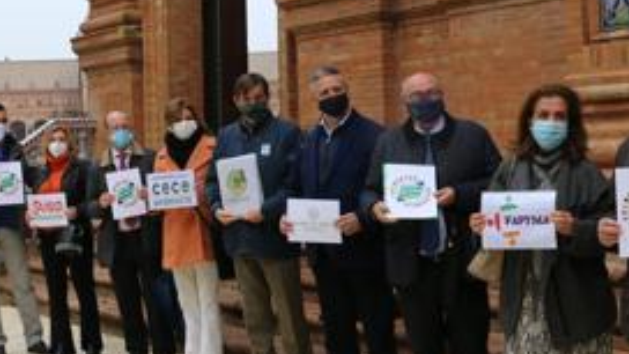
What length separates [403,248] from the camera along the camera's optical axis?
6.33m

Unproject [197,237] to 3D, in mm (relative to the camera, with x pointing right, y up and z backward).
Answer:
(-891, -461, -8382)

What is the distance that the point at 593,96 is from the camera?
7728 mm

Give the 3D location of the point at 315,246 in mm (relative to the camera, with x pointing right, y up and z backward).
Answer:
(9, -455, -7148)

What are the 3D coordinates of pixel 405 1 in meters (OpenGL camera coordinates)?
(0.92, 1.76, -11.00)

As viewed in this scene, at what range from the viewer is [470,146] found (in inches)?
247

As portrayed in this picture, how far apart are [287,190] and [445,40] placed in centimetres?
356

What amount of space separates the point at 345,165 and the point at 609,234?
2.46m

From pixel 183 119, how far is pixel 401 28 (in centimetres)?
329

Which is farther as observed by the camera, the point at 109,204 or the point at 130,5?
the point at 130,5

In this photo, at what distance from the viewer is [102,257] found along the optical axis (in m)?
9.36

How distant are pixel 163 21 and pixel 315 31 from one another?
329 cm

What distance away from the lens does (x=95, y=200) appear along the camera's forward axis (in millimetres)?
9433

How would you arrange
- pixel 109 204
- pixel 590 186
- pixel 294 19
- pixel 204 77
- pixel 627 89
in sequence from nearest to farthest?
1. pixel 590 186
2. pixel 627 89
3. pixel 109 204
4. pixel 294 19
5. pixel 204 77

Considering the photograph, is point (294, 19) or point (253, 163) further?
point (294, 19)

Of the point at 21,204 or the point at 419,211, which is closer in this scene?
the point at 419,211

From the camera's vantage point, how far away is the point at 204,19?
14.9 m

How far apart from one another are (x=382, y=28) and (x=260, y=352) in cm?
431

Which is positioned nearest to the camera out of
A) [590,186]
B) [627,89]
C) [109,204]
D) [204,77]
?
[590,186]

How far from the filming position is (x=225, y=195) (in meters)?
7.71

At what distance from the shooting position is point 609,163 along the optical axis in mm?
7528

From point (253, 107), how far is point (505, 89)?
2.83m

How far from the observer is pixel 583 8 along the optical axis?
313 inches
